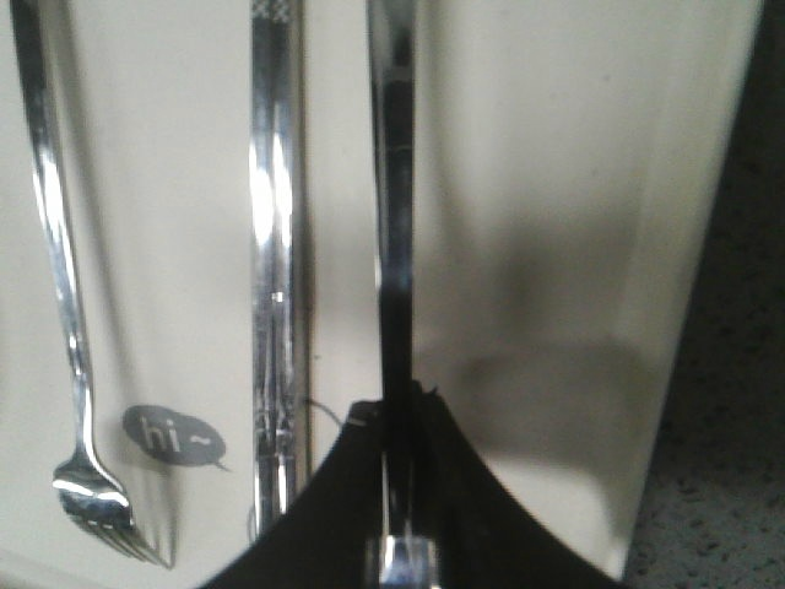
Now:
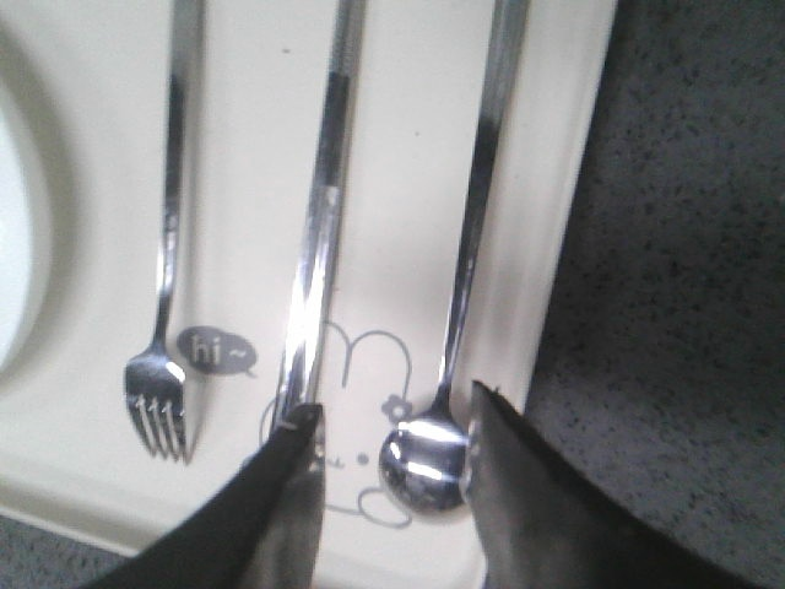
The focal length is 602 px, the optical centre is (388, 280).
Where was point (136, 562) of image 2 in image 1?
on the gripper
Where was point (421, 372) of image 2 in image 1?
hidden
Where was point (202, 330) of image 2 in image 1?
[150, 410]
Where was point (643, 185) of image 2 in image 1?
out of view
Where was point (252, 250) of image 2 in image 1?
[189, 305]
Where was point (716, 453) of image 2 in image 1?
out of view
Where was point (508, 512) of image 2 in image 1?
on the gripper
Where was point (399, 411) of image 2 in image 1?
hidden
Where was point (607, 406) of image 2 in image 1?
[766, 529]
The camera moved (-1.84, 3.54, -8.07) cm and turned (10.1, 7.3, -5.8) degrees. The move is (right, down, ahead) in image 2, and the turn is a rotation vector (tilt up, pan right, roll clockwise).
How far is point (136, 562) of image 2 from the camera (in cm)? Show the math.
In image 1: it moves with the camera, so can't triangulate
Depth by eye ≈ 6.7 cm
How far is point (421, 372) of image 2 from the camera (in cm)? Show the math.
In image 1: hidden, so can't triangulate
Depth by eye ≈ 20.8 cm
